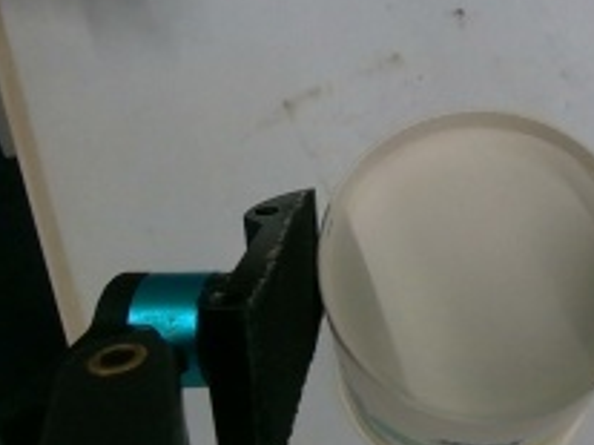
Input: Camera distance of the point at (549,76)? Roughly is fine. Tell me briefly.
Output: Roughly 340 mm.
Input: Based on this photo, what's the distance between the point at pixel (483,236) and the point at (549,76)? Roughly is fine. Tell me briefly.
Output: Best guess: 288 mm.
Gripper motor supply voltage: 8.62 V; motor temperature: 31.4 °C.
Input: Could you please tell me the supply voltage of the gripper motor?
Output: The gripper motor's supply voltage is 8.62 V.
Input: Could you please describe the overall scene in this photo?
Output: A black gripper finger with a shiny teal part reaches in from the lower left, next to a round, pale container. They are over a whitish surface with a few dark smudges, and there is a tan edge with a dark area beyond it on the far left.
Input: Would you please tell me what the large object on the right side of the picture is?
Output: It is a round, pale container, like a cup or tub, seen from above.
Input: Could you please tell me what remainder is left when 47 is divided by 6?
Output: The remainder is 5, because 6 times 7 is 42 and 47 minus 42 is 5.
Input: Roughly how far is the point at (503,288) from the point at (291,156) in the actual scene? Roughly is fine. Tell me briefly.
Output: Looks like 274 mm.
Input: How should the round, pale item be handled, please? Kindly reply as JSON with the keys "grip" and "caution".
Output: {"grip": "Hold it gently by its outer sides", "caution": "Keep it upright and avoid squeezing hard, in case it is fragile or has something inside"}
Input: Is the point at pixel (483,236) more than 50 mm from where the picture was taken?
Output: Yes.
